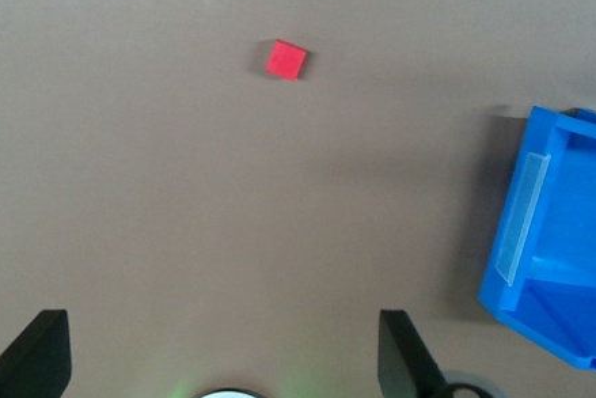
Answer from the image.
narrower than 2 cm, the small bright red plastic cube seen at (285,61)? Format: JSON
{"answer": false}
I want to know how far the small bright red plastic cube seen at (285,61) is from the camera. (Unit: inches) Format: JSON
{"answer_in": 23}
